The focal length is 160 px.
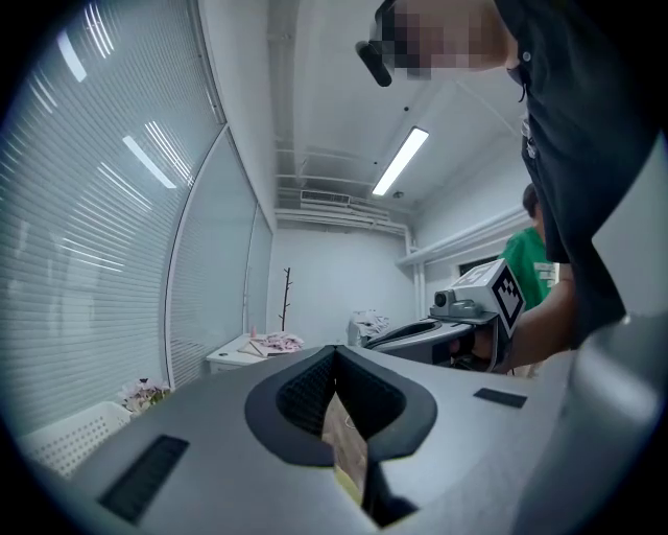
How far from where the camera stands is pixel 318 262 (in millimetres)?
3078

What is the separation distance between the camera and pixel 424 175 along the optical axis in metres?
2.306

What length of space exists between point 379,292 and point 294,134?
312.2 cm

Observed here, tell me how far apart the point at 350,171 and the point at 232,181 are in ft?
6.851

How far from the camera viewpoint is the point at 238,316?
57.40 inches

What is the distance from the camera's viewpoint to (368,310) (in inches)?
115.79

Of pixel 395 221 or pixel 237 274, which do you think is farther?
pixel 395 221

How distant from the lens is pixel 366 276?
322.3 cm

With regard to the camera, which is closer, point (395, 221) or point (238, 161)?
point (238, 161)

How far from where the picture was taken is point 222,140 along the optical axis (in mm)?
803

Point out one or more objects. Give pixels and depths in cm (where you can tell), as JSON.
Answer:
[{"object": "glass wall", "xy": [115, 167]}, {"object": "ceiling strip light", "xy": [400, 159], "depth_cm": 157.8}]

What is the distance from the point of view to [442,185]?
2.442 metres

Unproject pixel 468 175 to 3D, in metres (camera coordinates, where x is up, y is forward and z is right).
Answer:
(1.562, 1.909, 2.200)

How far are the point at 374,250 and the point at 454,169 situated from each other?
2.196 metres

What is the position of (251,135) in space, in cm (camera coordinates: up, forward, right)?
(133.6, 117.7, -83.1)

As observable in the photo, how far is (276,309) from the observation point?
8.818 ft

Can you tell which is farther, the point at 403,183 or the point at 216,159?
the point at 403,183

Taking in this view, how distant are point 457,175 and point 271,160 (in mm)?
3056
